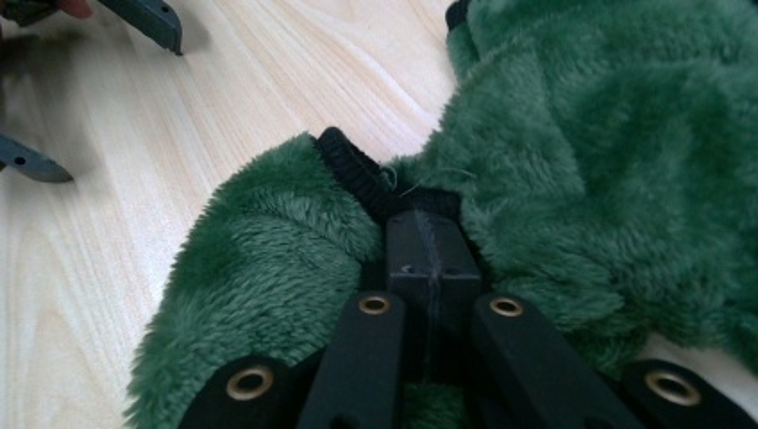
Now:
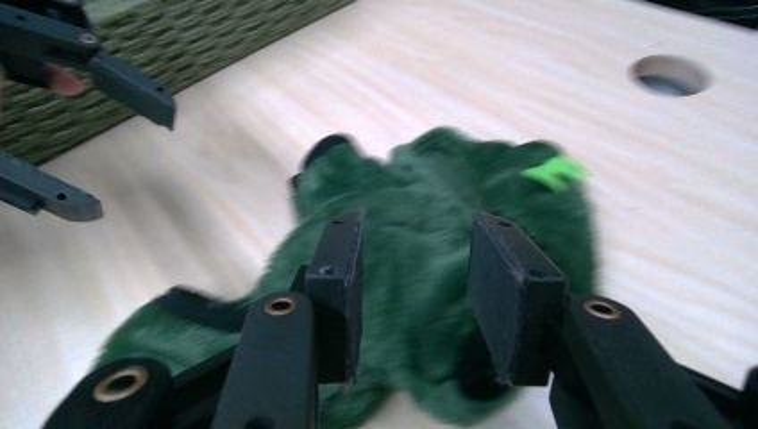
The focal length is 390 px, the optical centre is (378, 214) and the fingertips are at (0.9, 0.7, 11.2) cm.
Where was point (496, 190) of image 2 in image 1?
out of view
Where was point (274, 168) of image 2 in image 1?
[410, 2]
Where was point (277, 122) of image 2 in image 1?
out of view
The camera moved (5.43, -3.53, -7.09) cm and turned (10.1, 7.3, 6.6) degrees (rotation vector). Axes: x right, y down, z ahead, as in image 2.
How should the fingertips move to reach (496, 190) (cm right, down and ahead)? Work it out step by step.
Match in image 1: out of view, so can't triangulate
Depth ≈ 19.2 cm
Right of the camera = (x - centre x) * depth / focal length = (496 - 378) * 19.2 / 390 = 5.8 cm
Down from the camera = (y - centre y) * depth / focal length = (190 - 214) * 19.2 / 390 = -1.2 cm
From the fingertips = (right, down, depth) - fingertips = (5.8, -1.2, 19.2) - (0.9, 0.7, 11.2) = (4.9, -1.9, 8.0) cm
Between the fingers? no
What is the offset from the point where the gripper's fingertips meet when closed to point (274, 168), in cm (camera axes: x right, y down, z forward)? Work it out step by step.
Match in image 1: (410, 2)
Lens distortion: small
Corrected for the turn = (410, 2) rotated by (-10.1, -7.3, -6.6) degrees = (341, 84)
Disparity in y = 84 - 168 = -84 px
Pixels from centre = 84 - 214 = -130 px
Depth = (focal length * move down - pixels from centre * move ahead) / disparity = (390 * (-3.53) - (-130) * (-7.09)) / (-84) = (-1376.7 - 921.7) / (-84) = -2298.4 / (-84) = 27.4 cm
Right of the camera = (x - centre x) * depth / focal length = (274 - 378) * 27.4 / 390 = -7.3 cm
Down from the camera = (y - centre y) * depth / focal length = (168 - 214) * 27.4 / 390 = -3.2 cm
From the fingertips = (right, down, depth) - fingertips = (-7.3, -3.2, 27.4) - (0.9, 0.7, 11.2) = (-8.2, -3.9, 16.2) cm
Between the fingers? no
